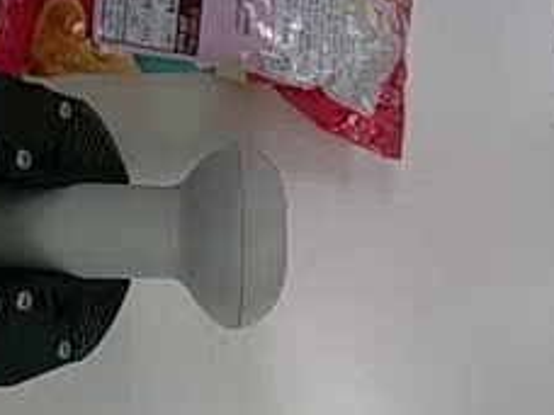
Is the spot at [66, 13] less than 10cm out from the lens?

No

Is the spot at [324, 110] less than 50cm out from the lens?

Yes

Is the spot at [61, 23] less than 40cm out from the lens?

Yes

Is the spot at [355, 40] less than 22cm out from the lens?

No

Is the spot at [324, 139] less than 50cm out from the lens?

Yes

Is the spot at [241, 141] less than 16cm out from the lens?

No

